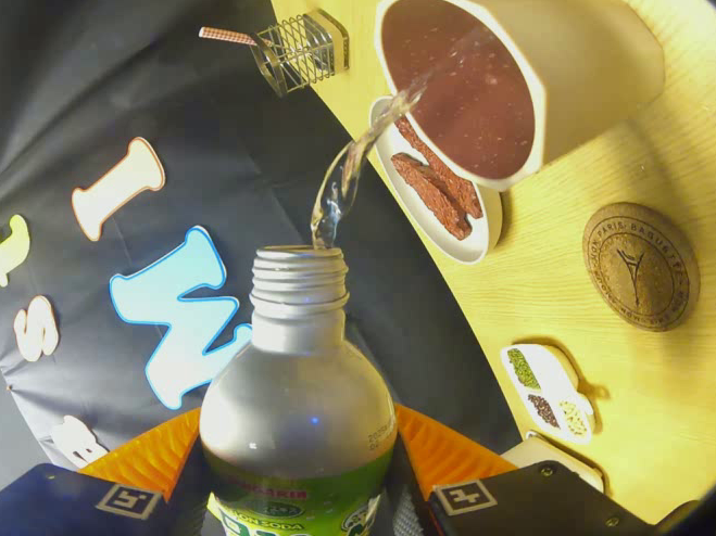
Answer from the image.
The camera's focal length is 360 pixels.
**Question:** the camera and the spot at (235, 241) more than 150 cm apart? Return a boolean.
**Answer:** false

**Question:** Depth order question: does the spot at (49, 342) come after the small white dish @ (550, 391) going away from the camera? Return a boolean.
**Answer:** true

**Question:** For this photo, is the spot at (153, 450) or the spot at (65, 228) closer to the camera?
**Answer:** the spot at (153, 450)

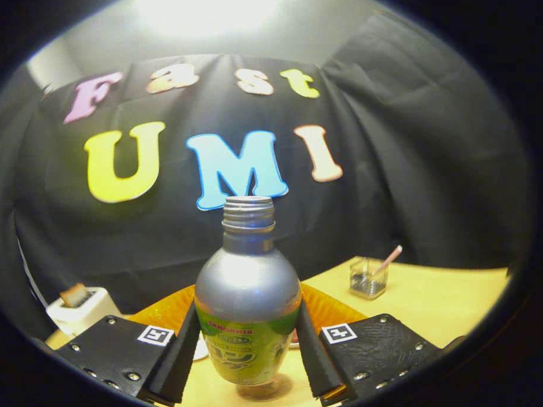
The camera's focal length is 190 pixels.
**Question:** the camera and the spot at (326, 223) more than 150 cm apart? Return a boolean.
**Answer:** false

**Question:** Depth order question: does the spot at (368, 193) come after the orange textured mat @ (163, 311) going away from the camera? Return a boolean.
**Answer:** true

**Question:** For this photo, is the silver bottle @ (247, 282) or the spot at (378, 235) closer to the camera?
**Answer:** the silver bottle @ (247, 282)

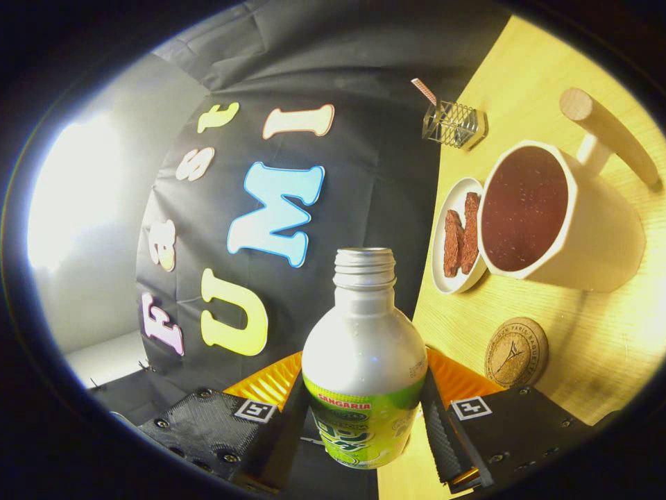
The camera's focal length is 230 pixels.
**Question:** the camera and the silver bottle @ (364, 347) more than 14 cm apart? Return a boolean.
**Answer:** false

**Question:** Depth order question: does the small white dish @ (443, 210) come after the spot at (214, 144) going away from the camera? Return a boolean.
**Answer:** false

**Question:** For this photo, is the spot at (177, 219) or the spot at (380, 148) closer to the camera?
**Answer:** the spot at (380, 148)

